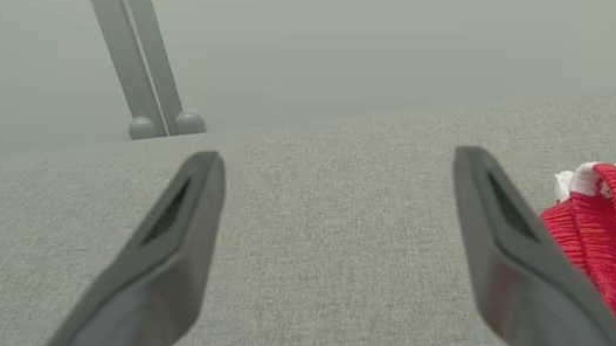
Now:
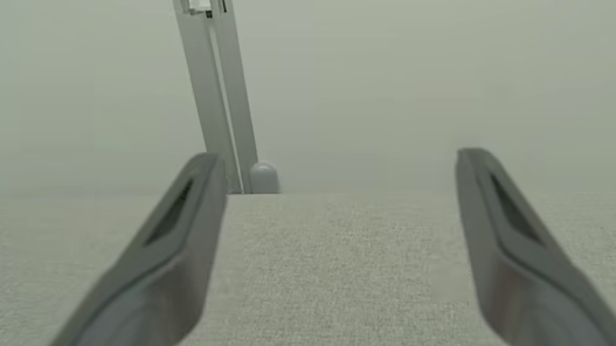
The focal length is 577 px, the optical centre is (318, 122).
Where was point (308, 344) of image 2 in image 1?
[214, 269]
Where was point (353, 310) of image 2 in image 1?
[261, 232]
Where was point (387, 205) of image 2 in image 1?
[301, 131]
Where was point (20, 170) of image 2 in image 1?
out of view
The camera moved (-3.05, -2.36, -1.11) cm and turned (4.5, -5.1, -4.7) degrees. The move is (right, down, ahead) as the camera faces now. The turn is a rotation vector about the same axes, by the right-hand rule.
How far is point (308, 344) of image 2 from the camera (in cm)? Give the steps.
In image 1: (214, 269)
Lens distortion: small
Without the rotation = (214, 269) rotated by (-4.5, 5.1, 4.7) degrees = (251, 309)
Shift in x = 251 - 308 = -57 px
Pixels from centre = 251 - 318 = -67 px
Depth = (focal length · move right - pixels from centre · move ahead) / shift = (577 · (-3.05) - (-67) · (-1.11)) / (-57) = (-1759.85 - 74.37) / (-57) = -1834.22 / (-57) = 32.2 cm
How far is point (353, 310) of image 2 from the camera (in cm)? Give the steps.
In image 1: (261, 232)
Lens distortion: small
Without the rotation = (261, 232) rotated by (-4.5, 5.1, 4.7) degrees = (301, 276)
Shift in x = 301 - 353 = -52 px
Pixels from centre = 301 - 318 = -17 px
Depth = (focal length · move right - pixels from centre · move ahead) / shift = (577 · (-3.05) - (-17) · (-1.11)) / (-52) = (-1759.85 - 18.87) / (-52) = -1778.72 / (-52) = 34.2 cm
